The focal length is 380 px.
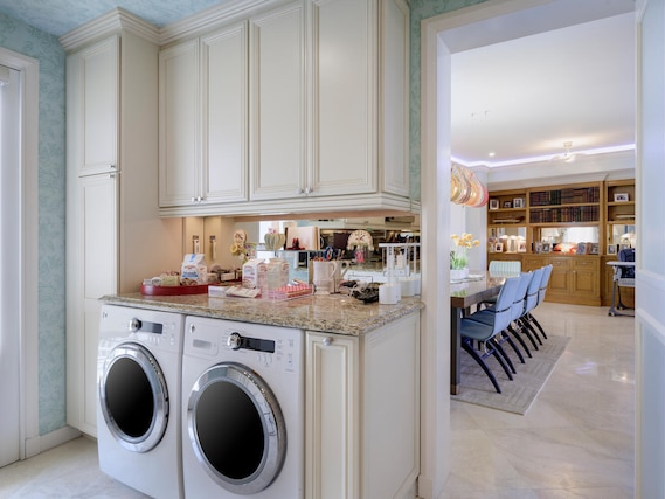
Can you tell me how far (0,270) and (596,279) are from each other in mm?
8482

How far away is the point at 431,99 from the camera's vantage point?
6.16 feet

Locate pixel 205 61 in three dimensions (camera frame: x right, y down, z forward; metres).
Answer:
(-0.74, -1.10, 2.24)

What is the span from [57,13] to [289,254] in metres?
1.88

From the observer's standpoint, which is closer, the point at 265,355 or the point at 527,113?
the point at 265,355

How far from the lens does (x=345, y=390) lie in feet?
4.63

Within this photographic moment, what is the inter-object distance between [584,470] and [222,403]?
2048mm

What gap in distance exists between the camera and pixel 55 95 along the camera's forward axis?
2.45 m

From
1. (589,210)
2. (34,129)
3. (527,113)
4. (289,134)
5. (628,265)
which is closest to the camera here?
(289,134)

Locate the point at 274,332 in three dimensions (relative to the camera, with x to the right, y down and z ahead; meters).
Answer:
(-0.23, 0.33, 1.53)

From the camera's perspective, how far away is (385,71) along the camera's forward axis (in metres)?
1.72

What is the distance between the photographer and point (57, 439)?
97.0 inches

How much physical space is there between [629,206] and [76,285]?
864cm

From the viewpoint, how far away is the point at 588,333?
5.12 meters

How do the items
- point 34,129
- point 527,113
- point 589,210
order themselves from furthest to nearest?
point 589,210, point 527,113, point 34,129

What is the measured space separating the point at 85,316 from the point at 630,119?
6344mm

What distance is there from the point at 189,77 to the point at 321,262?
53.6 inches

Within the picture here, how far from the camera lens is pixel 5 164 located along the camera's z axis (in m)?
2.24

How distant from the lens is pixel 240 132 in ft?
6.96

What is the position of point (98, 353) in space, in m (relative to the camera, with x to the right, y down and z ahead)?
(-1.27, 0.57, 2.10)

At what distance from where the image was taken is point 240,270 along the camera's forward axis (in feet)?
8.77

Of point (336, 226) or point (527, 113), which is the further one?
point (527, 113)

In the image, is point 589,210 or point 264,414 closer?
point 264,414
